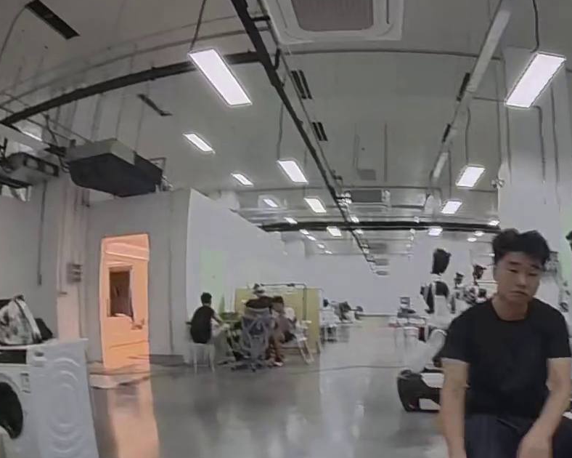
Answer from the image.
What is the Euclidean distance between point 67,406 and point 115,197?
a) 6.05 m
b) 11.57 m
a)
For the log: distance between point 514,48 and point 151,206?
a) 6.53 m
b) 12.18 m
a)
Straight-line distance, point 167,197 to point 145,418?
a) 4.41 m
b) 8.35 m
a)
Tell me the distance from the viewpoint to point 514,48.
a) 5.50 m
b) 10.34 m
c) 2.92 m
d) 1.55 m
a)
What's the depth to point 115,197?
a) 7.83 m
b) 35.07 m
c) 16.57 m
a)
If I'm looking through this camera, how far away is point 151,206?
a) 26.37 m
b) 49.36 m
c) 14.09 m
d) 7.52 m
d)
